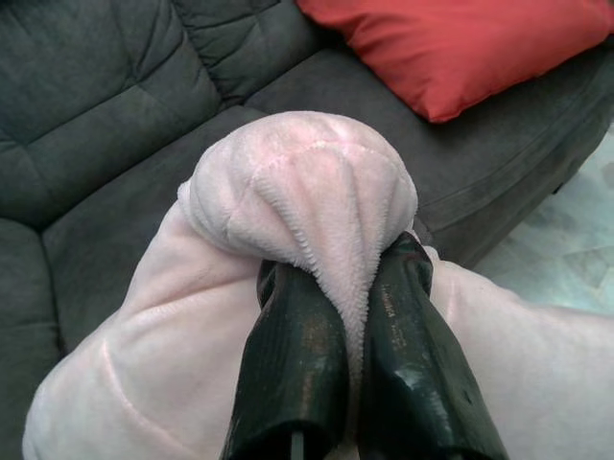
Between the point at (533, 425) and the point at (323, 82), the one that lies farther from the camera is the point at (323, 82).
From the viewpoint of this photo, the point at (367, 239) is 2.8 in away.
The depth of the point at (76, 401) is 4.7 in.
